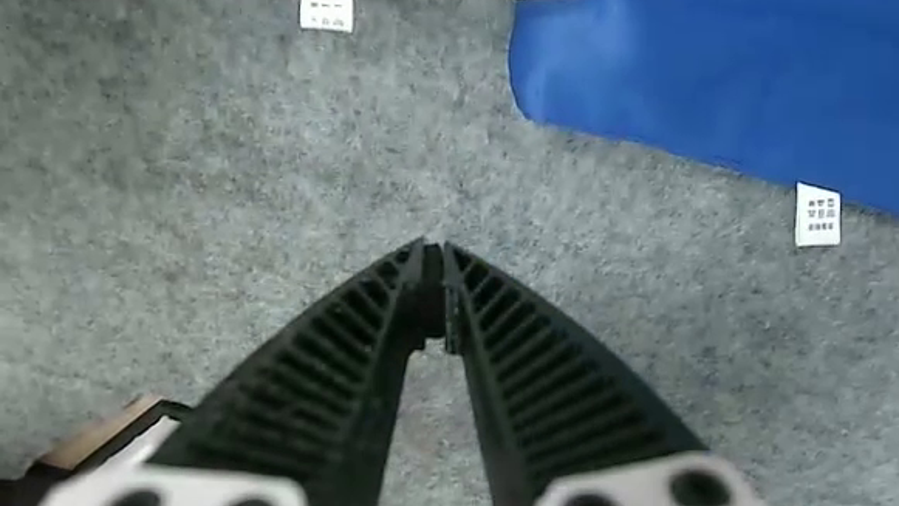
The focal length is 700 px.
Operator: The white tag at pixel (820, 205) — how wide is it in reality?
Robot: about 1.2 centimeters
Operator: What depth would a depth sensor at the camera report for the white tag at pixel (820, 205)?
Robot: about 20.8 centimeters
